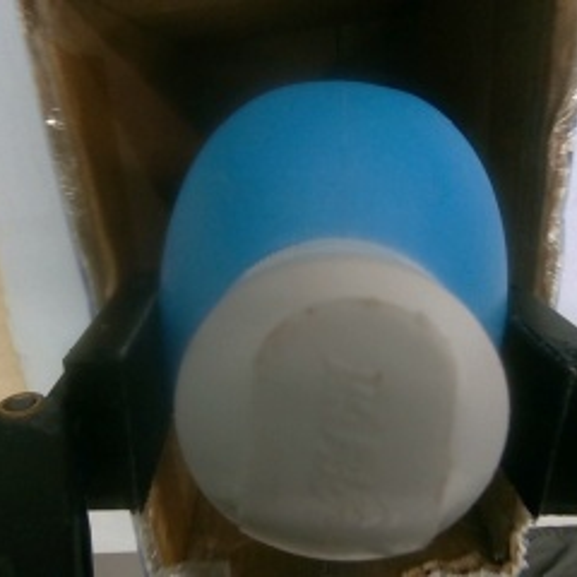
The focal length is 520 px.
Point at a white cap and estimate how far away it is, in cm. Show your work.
Location: (344, 397)
Opposite edges: (227, 293), (453, 520)
Span in the image = √((453 - 227)² + (520 - 293)²) = 320 px
Actual span ≈ 4.2 cm
Distance = focal length · actual span / span in the image = 520 · 4.2 / 320 = 6.8 cm
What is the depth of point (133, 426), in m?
0.075
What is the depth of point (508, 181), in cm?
11.3
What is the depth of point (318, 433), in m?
0.066
